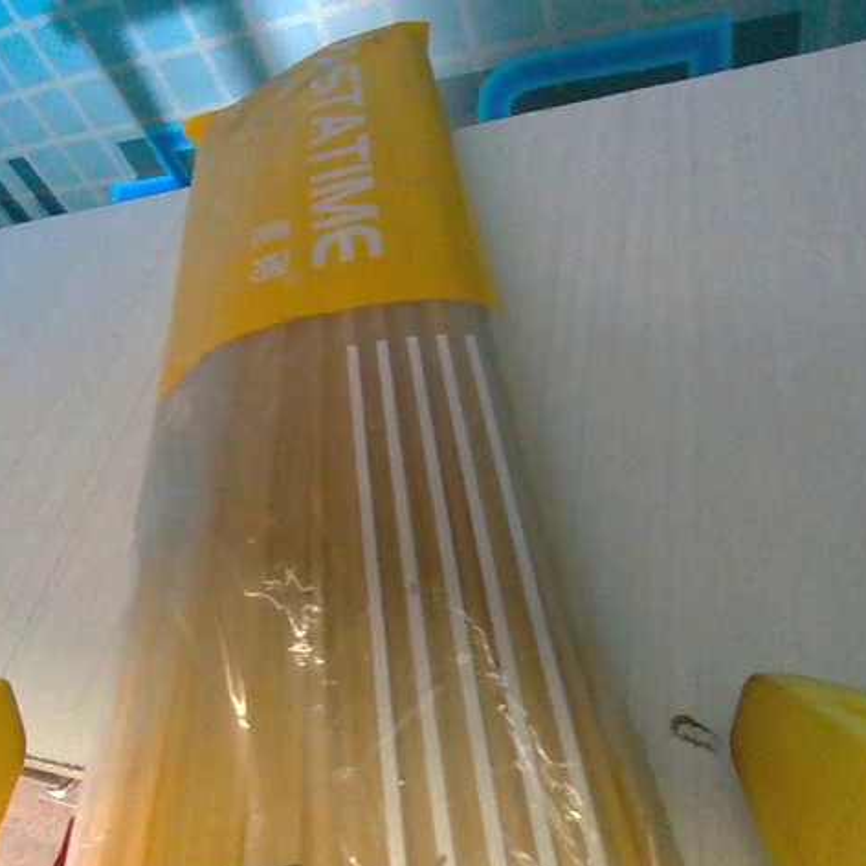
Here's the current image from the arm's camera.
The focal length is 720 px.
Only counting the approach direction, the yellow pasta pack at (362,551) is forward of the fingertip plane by 3.2 centimetres.
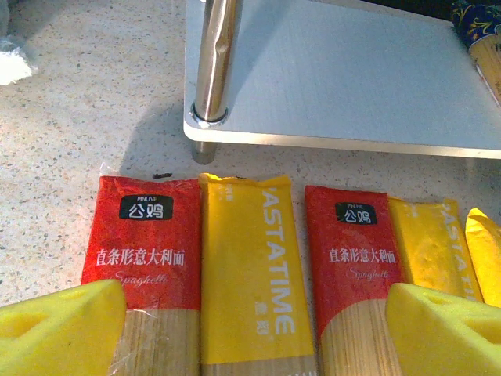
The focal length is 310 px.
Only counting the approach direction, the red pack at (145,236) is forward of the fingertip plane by 11.5 centimetres.
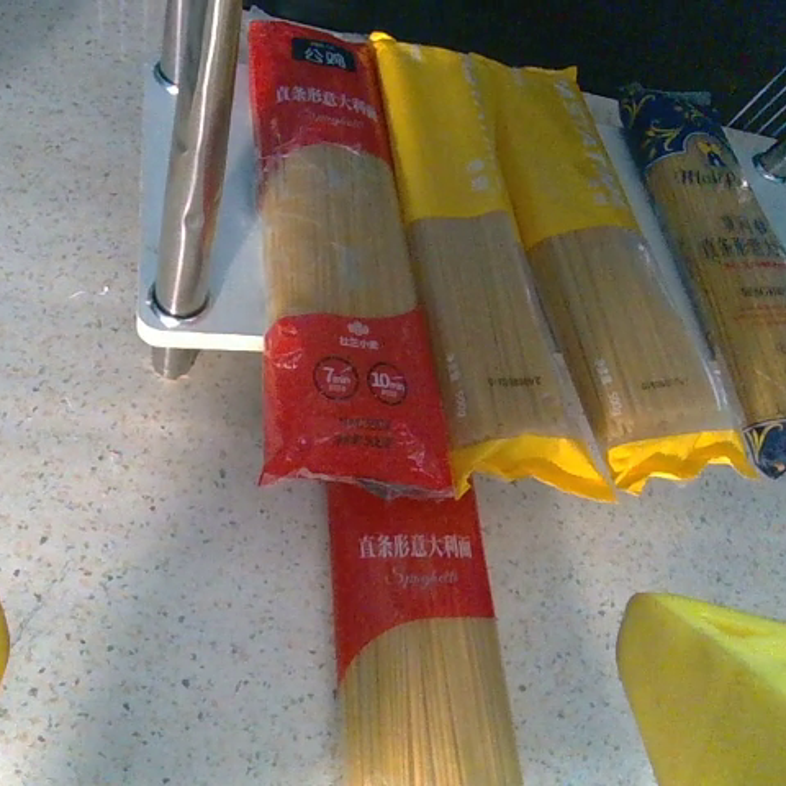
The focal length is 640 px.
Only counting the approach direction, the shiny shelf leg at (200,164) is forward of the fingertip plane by 16.7 centimetres.
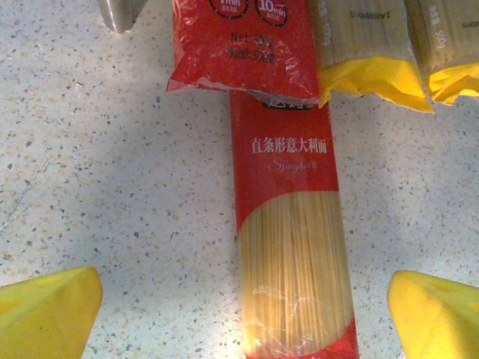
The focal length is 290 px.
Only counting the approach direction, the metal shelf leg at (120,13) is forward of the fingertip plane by 17.7 centimetres.
